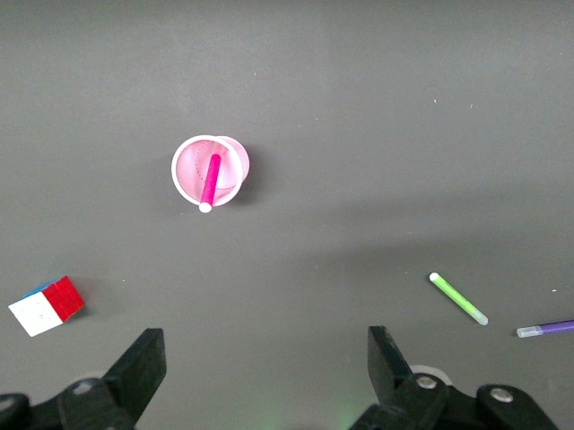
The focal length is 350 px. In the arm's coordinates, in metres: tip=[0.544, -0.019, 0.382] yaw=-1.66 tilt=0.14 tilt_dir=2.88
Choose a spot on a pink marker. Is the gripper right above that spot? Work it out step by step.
Pink marker: at (206, 203)
Spot straight below the gripper: (288, 202)
Offset right in the picture ≈ -0.098 m
Offset up in the picture ≈ 0.021 m
Picture right, in the arm's axes = (cos(yaw), sin(yaw)) = (cos(-1.66), sin(-1.66)) = (-0.089, -0.996)
Picture up, in the arm's axes = (-sin(yaw), cos(yaw)) = (0.996, -0.089)
Move = offset right × picture right + offset up × picture up = -0.098 × (-0.089, -0.996) + 0.021 × (0.996, -0.089) = (0.030, 0.096) m
Target = tip + move = (0.544, -0.019) + (0.030, 0.096) = (0.574, 0.077) m
Distance to move = √(0.030² + 0.096²) = 0.101 m
Lined up (within 0.02 m)? 0.101 ≥ 0.02, so no
